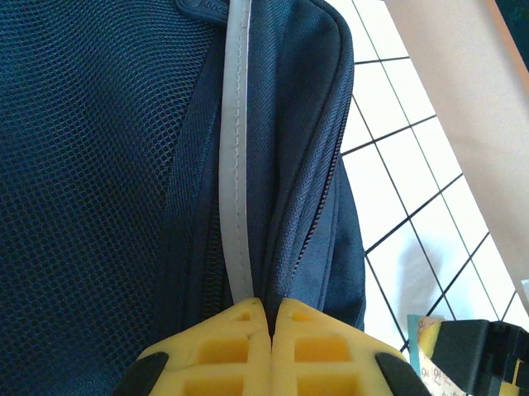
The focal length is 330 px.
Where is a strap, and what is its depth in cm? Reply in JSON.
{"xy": [232, 154], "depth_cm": 12.0}
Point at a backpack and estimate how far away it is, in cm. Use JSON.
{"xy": [168, 125], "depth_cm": 14.1}
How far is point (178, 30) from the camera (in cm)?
15.4
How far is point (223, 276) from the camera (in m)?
0.120
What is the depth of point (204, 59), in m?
0.154
